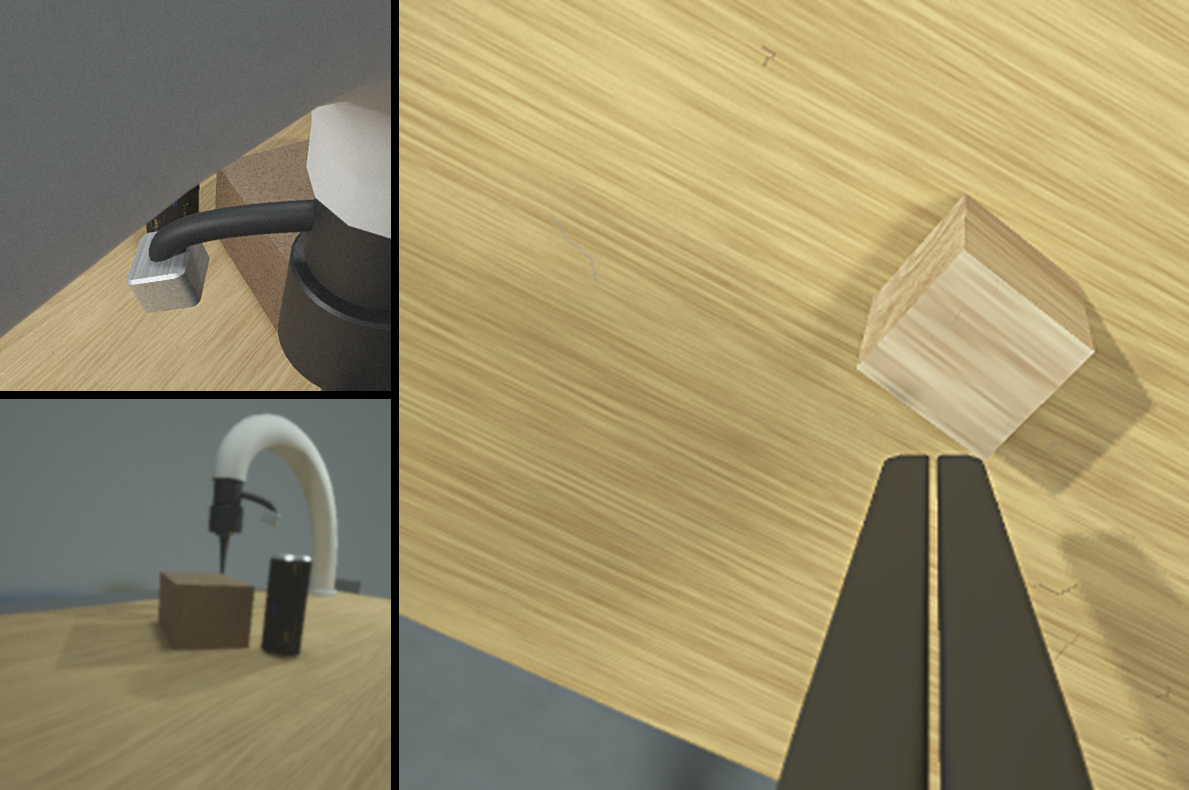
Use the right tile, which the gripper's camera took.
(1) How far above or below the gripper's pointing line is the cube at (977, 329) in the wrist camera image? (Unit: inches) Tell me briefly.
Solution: 0.3 in up in the tool frame.
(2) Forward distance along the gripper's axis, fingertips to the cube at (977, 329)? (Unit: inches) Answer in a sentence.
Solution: It's 1.1 in.
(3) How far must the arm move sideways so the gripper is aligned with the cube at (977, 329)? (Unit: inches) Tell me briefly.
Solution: 0.3 in to the right or so.
